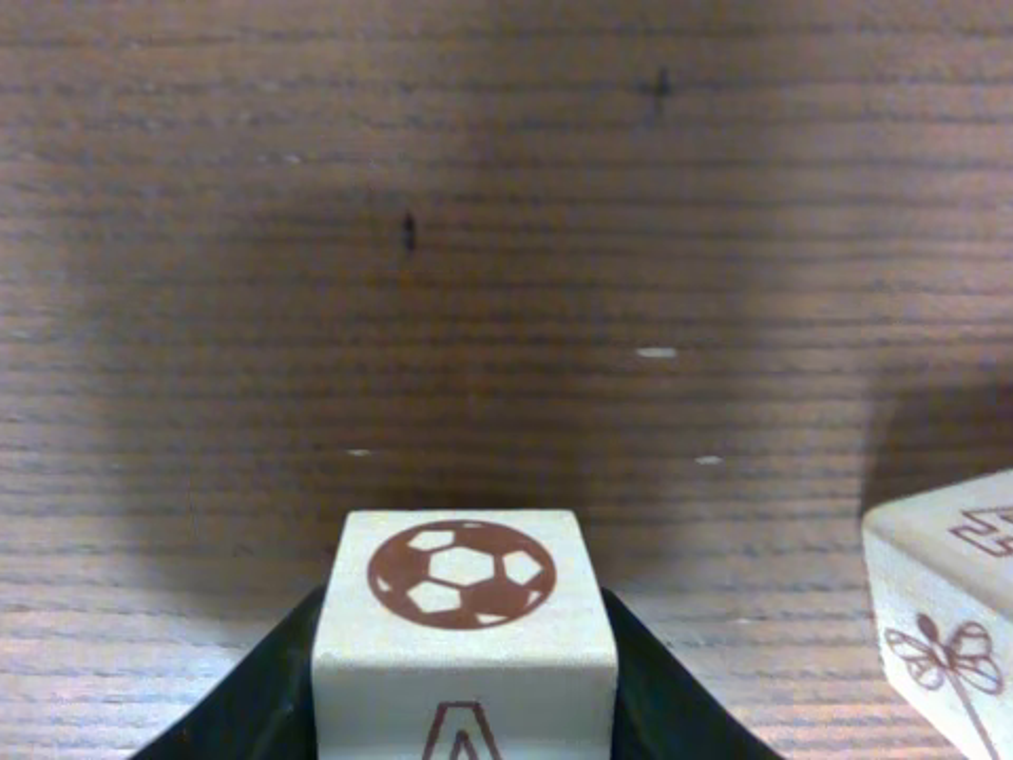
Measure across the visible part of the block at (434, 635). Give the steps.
Actual span ≈ 3.1 cm
Endpoints: (317, 635), (610, 635)
Apparent span = 610 − 317 = 293 px
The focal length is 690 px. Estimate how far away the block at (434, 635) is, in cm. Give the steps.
Distance from the camera = focal length × actual span / apparent span = 690 × 3.1 / 293 = 7.3 cm
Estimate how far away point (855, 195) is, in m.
0.093
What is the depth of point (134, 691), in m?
0.103
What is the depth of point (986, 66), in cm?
9.1
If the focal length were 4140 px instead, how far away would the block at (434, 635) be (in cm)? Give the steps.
Distance from the camera = focal length × actual span / apparent span = 4140 × 3.1 / 293 = 43.8 cm
